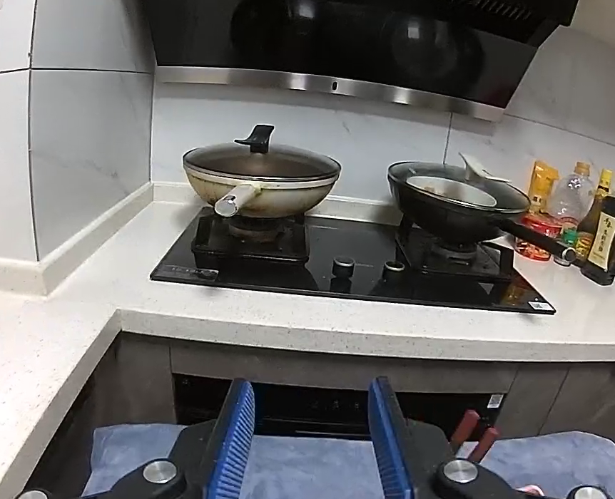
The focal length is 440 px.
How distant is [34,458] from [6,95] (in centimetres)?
49.8

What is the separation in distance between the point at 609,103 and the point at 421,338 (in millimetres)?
1054

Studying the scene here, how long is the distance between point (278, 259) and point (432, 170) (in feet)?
1.42

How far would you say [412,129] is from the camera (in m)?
1.11

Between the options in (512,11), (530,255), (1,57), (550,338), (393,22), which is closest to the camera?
(1,57)

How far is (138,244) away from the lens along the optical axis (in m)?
0.85

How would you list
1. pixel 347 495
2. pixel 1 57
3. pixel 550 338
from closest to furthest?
pixel 347 495
pixel 1 57
pixel 550 338

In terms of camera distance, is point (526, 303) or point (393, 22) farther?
point (393, 22)

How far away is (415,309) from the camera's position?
28.48 inches

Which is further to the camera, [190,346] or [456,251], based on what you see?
[456,251]

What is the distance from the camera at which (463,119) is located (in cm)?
109.9

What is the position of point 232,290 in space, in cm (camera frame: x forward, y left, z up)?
(71.3, 12.4, -6.7)

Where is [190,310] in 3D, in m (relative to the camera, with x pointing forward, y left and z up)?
(0.639, 0.175, -0.090)

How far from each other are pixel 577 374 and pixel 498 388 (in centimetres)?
17.7

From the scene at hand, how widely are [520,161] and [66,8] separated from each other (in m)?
1.16

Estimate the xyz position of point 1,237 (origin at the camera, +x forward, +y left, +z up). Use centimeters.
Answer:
(58.4, 49.5, 2.7)

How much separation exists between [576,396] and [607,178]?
0.59 metres

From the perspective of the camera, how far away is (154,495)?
0.07m

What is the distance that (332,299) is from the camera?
2.365 feet

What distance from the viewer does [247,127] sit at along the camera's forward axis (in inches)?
43.67

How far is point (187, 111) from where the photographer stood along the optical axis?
3.575ft

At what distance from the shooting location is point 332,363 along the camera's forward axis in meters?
0.67

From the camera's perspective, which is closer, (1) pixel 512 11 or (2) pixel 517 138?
(1) pixel 512 11
